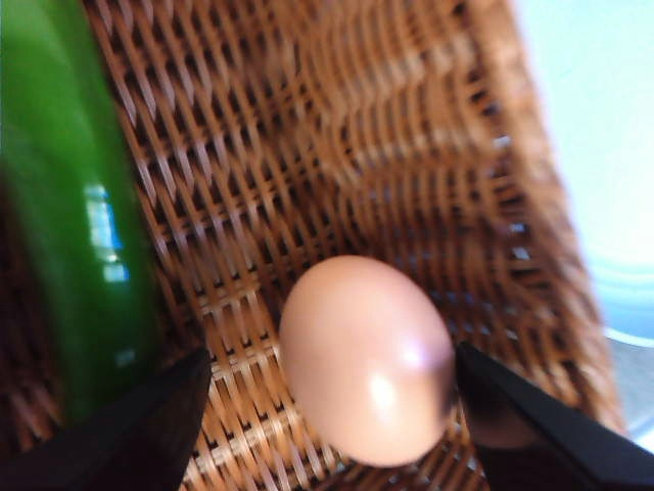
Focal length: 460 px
Prompt: Camera-to-surface at 615,196 range, in mm? Return JSON.
Response: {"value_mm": 193}

Prompt: Camera-to-surface at 544,474 range, in mm? Return JSON.
Response: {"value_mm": 82}

Prompt: Camera-to-surface at 284,420 range, in mm? Return JSON.
Response: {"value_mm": 145}

Prompt: Camera-to-surface at 308,283 range, in mm? Return JSON.
Response: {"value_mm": 121}

Prompt: Camera-to-surface at 351,427 range, in mm? Return JSON.
Response: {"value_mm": 112}

Prompt: Camera-to-surface at 420,169 range, in mm? Return JSON.
Response: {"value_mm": 122}

